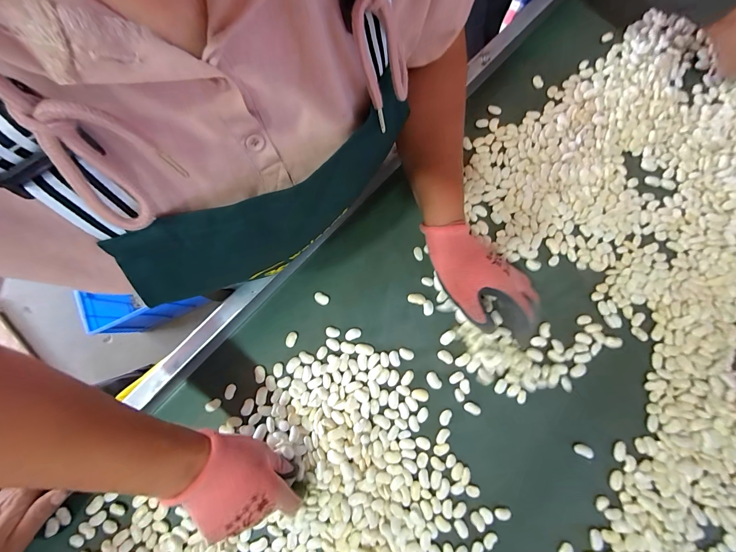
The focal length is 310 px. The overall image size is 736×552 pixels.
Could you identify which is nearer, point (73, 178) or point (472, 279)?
point (73, 178)

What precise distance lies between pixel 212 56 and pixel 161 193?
0.08 m

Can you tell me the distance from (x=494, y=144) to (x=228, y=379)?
51.5cm

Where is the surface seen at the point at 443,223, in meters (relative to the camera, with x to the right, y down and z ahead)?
(0.084, -0.058, 0.348)

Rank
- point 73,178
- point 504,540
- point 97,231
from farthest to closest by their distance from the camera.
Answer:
point 504,540
point 97,231
point 73,178

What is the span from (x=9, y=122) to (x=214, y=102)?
0.08 meters

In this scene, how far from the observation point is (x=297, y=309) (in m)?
0.43

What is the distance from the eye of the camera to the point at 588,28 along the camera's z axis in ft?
1.69

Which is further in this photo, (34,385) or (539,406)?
(539,406)

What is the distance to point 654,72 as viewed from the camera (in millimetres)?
489

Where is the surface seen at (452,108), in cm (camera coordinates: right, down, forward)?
(9.1, -18.1, 33.9)

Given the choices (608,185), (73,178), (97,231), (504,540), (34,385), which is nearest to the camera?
(73,178)

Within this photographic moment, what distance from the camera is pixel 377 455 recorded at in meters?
0.40

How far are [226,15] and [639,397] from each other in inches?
22.91

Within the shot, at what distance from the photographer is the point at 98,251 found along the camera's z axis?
182 millimetres

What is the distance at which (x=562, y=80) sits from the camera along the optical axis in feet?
1.64

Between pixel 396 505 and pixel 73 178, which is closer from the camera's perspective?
pixel 73 178

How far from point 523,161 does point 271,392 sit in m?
0.49

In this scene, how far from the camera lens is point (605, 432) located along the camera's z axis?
0.41 meters

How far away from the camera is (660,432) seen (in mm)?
408

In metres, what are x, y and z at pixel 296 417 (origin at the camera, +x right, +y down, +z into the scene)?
(-0.093, 0.186, 0.410)

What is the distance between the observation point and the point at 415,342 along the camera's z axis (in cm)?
42.9

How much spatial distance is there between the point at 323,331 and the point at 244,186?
0.26m
